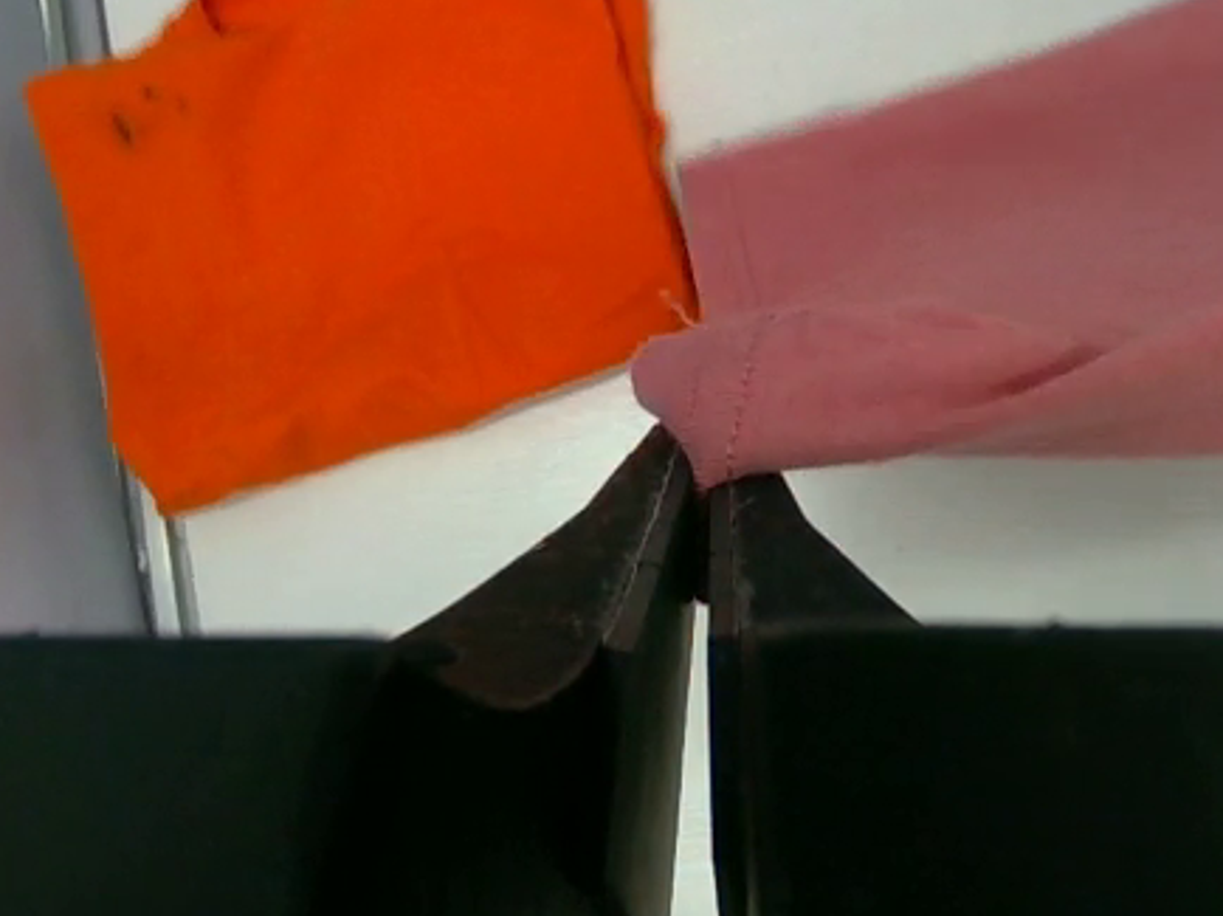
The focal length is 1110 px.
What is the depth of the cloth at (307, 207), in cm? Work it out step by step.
Physical size ≈ 25.5 cm
Opposite edges: (81, 276), (653, 102)
Apparent size = √((653 - 81)² + (276 - 102)²) = 598 px
Depth = focal length × physical size / apparent size = 1110 × 25.5 / 598 = 47.3 cm
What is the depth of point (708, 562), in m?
0.097
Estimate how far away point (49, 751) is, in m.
0.032
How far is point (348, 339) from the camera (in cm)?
45.1
